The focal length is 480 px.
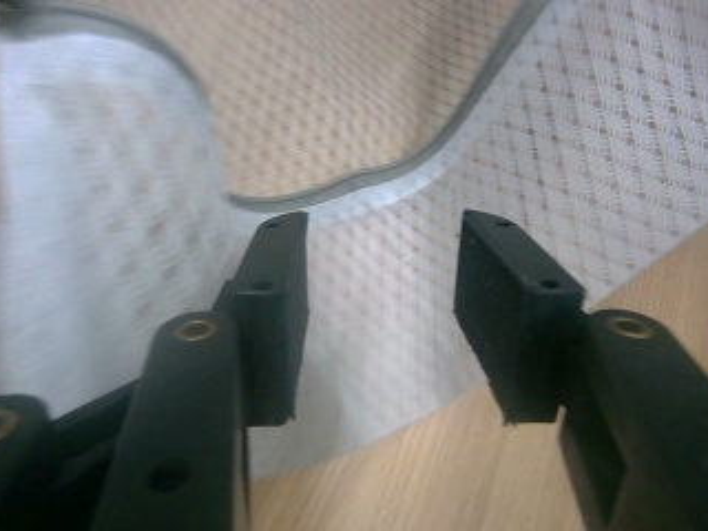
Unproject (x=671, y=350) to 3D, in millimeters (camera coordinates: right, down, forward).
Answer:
(46, 12, 69)

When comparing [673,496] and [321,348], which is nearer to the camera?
[673,496]

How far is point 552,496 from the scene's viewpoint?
0.16 metres

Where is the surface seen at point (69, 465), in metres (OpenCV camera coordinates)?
(-0.035, 0.025, 0.059)

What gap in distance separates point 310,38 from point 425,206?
82 mm

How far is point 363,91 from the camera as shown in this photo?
0.619ft

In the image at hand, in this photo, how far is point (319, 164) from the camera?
17.3cm

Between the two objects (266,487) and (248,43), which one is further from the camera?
(248,43)

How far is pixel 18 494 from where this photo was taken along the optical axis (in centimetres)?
5.0

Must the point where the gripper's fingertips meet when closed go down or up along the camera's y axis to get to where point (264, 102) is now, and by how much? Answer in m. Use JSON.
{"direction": "up", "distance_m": 0.055}

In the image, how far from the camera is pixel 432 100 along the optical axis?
19.6 centimetres

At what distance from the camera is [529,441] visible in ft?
0.53

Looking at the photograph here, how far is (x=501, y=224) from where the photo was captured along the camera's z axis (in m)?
0.10

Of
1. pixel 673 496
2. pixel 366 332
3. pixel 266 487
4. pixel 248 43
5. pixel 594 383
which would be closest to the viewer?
pixel 673 496

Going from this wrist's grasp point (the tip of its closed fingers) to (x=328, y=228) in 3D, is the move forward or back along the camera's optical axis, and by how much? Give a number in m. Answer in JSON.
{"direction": "forward", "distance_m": 0.058}

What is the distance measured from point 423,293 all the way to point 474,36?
0.12m

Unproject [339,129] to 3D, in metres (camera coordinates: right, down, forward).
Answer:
(-0.005, -0.051, 0.181)

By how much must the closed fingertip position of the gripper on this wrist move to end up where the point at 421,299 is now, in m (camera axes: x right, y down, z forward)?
(0.019, 0.017, 0.060)

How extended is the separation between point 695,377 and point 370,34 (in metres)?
0.18

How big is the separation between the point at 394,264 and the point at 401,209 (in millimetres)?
21

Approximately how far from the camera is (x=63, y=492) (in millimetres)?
56

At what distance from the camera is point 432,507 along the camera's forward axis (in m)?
0.15

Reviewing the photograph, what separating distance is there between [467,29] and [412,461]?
180 millimetres

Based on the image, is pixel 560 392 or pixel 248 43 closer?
pixel 560 392

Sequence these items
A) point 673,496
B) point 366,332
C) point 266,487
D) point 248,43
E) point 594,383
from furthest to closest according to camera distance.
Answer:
1. point 248,43
2. point 366,332
3. point 266,487
4. point 594,383
5. point 673,496

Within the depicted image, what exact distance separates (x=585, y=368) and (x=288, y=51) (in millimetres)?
162

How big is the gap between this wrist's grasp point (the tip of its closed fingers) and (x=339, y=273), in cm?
5.7
